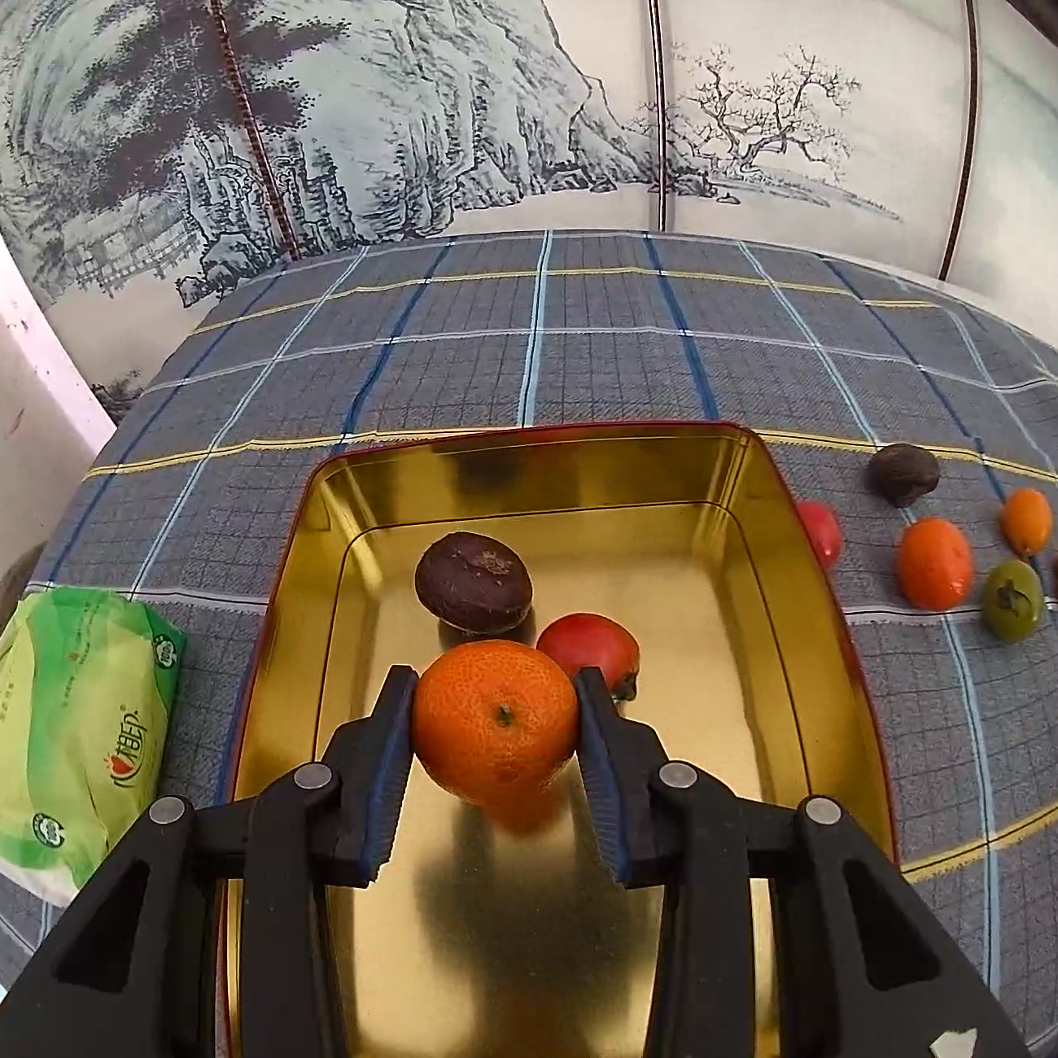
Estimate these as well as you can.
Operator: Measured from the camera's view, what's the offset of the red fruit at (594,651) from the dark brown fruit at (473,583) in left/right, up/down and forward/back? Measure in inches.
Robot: 1.5 inches right / 0.8 inches down / 0.7 inches back
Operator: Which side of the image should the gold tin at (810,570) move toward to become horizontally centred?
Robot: left
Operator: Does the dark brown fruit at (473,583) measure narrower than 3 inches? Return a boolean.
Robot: true
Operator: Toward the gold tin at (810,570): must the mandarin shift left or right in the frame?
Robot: right
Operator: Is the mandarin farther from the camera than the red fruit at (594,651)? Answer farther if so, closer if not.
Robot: closer
